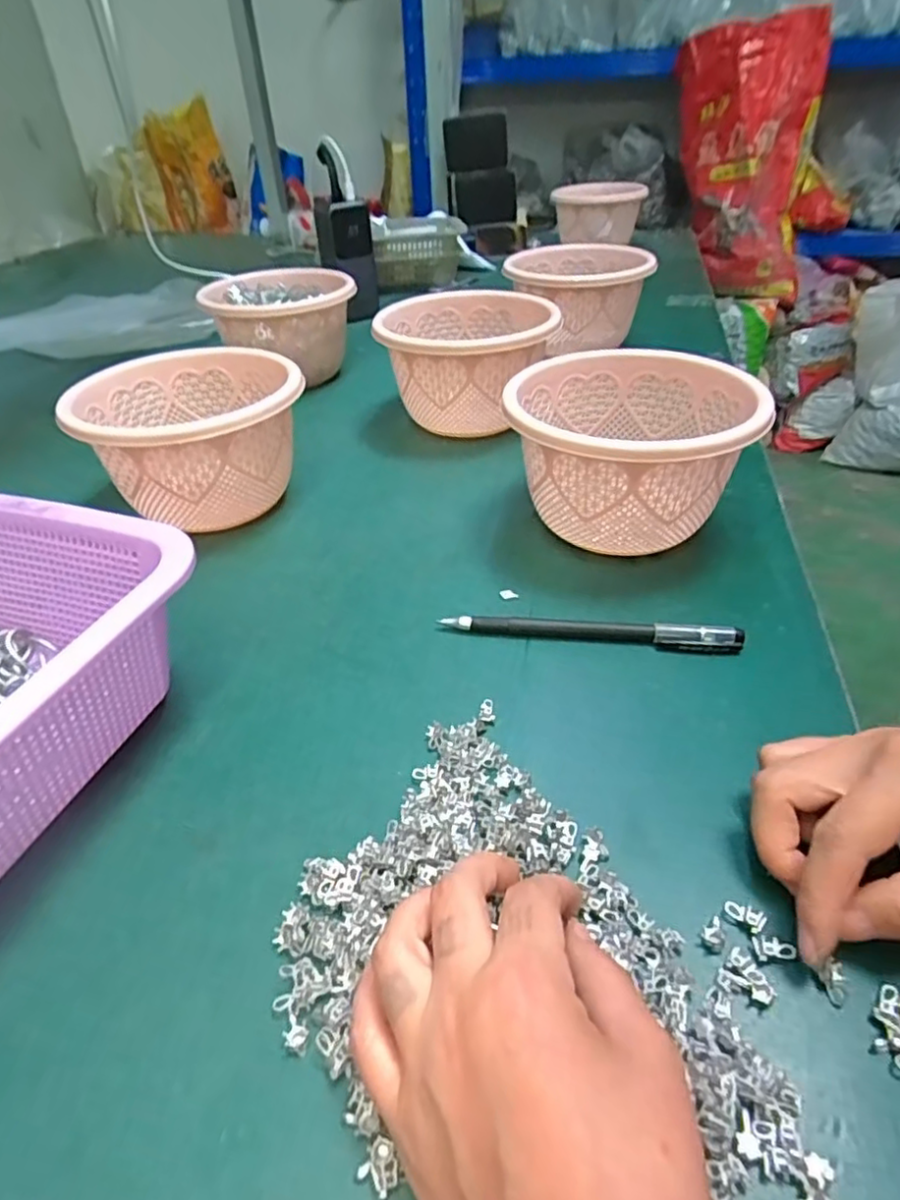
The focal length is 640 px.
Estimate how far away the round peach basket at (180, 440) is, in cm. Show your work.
Opposite edges: (56, 424), (294, 424)
Actual span ≈ 16.2 cm
Span in pixels = 294 - 56 = 238 px
Depth = focal length × actual span / span in pixels = 640 × 16.2 / 238 = 43.6 cm
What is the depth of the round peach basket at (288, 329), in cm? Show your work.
Opposite edges: (196, 296), (354, 296)
Actual span ≈ 15.8 cm
Span in pixels = 354 - 196 = 158 px
Depth = focal length × actual span / span in pixels = 640 × 15.8 / 158 = 64.0 cm
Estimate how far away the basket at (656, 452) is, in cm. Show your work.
Opposite edges: (502, 408), (775, 408)
Actual span ≈ 16.9 cm
Span in pixels = 775 - 502 = 273 px
Depth = focal length × actual span / span in pixels = 640 × 16.9 / 273 = 39.6 cm
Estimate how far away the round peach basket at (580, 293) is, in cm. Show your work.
Opposite edges: (502, 268), (657, 268)
Actual span ≈ 16.1 cm
Span in pixels = 657 - 502 = 155 px
Depth = focal length × actual span / span in pixels = 640 × 16.1 / 155 = 66.5 cm
